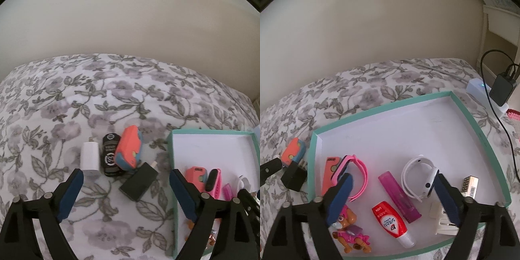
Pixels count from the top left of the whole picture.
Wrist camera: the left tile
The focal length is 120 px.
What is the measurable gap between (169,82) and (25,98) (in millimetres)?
435

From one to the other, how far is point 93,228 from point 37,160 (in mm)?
163

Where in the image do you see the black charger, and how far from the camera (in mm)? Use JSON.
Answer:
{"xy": [139, 185], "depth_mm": 145}

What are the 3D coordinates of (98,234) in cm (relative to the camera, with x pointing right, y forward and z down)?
(-4.7, 13.3, 16.0)

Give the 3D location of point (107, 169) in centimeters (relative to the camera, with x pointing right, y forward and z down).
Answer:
(-3.2, 16.9, 5.7)

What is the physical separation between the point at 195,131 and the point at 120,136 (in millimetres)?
137

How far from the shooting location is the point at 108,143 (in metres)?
0.192

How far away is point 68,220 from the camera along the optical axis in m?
0.139

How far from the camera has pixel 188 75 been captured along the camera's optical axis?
341 mm

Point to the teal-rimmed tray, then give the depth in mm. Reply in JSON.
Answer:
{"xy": [170, 148], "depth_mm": 197}

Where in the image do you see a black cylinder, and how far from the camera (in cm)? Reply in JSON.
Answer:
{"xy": [110, 155], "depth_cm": 17.5}

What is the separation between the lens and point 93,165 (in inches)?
6.03

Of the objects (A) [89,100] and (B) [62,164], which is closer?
(B) [62,164]

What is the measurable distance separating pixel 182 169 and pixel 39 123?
0.313 metres

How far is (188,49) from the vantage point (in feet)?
1.112

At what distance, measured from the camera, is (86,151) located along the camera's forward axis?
16.2 centimetres

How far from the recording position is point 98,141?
8.40 inches

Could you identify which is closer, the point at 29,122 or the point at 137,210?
the point at 137,210

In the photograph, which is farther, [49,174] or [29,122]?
[29,122]

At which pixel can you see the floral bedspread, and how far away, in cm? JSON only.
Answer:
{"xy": [46, 112], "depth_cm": 23.5}

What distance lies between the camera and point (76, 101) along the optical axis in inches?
10.11
